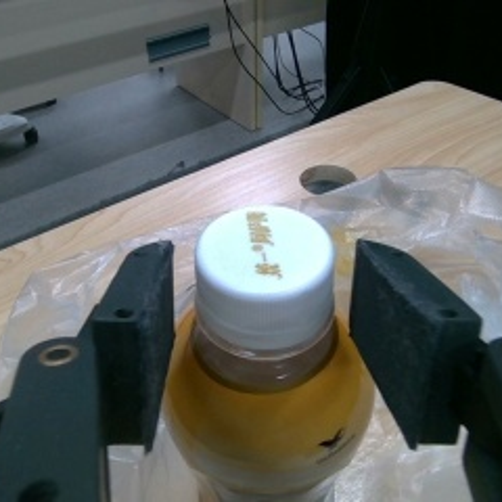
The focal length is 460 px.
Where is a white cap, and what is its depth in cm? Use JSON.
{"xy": [266, 308], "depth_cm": 7.4}
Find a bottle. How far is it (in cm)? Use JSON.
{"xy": [268, 381], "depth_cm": 8.4}
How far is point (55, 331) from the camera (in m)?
0.193
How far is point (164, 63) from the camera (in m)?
1.378
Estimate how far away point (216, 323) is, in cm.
7.9
